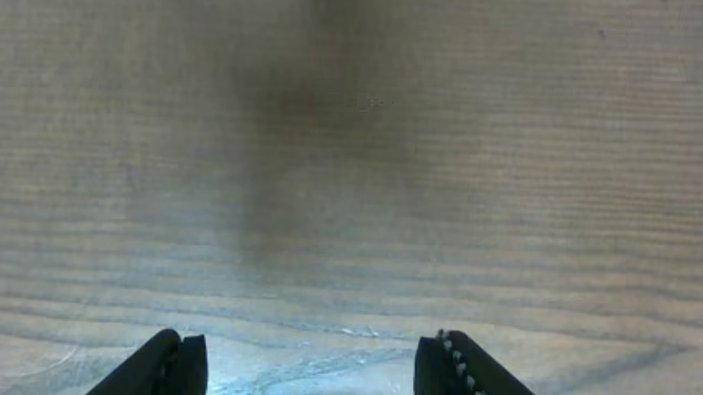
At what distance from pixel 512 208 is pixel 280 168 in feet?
0.346

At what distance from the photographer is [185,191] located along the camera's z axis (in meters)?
0.230

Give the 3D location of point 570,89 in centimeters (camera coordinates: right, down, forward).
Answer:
(10.2, -5.1, 25.4)

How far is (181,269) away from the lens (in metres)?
0.227

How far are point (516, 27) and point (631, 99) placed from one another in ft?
0.209

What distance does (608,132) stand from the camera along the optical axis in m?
0.255

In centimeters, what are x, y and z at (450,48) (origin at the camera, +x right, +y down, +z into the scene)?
(4.5, -6.9, 25.0)

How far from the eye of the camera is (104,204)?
225 millimetres

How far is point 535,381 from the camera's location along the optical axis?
0.789 feet

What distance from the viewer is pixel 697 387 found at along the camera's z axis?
0.248 m

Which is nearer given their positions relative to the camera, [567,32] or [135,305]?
[135,305]

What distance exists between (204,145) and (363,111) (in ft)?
0.238

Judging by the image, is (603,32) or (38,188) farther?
(603,32)

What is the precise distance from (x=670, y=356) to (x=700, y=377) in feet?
0.051

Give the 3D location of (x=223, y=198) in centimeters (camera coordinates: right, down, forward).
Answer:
(-5.7, 0.0, 23.1)

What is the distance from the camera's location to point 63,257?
22.1cm

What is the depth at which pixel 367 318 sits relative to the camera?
234 mm

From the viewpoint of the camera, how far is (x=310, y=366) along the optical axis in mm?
230

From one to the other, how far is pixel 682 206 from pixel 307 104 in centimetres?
17.8

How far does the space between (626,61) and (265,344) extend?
212 mm

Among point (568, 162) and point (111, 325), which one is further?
point (568, 162)
